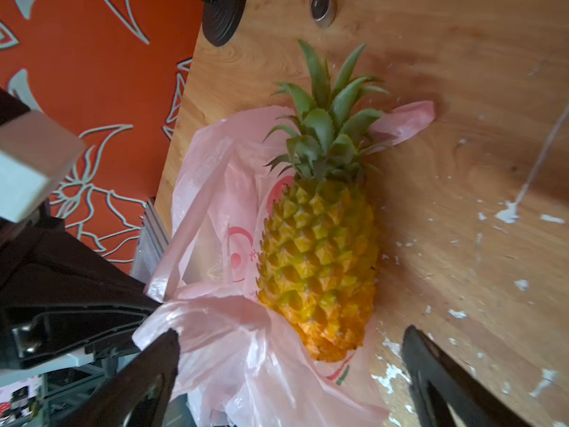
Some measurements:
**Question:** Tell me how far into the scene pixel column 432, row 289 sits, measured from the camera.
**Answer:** 19cm

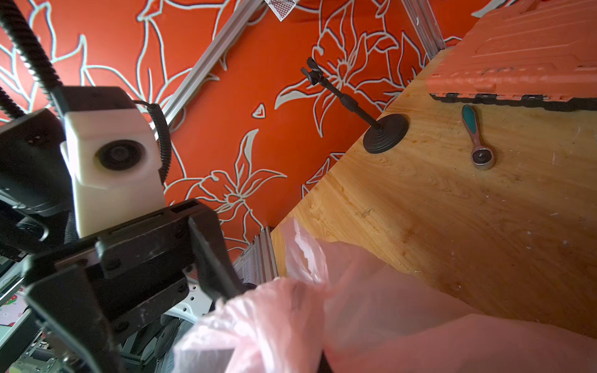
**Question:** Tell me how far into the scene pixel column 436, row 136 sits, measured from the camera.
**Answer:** 43cm

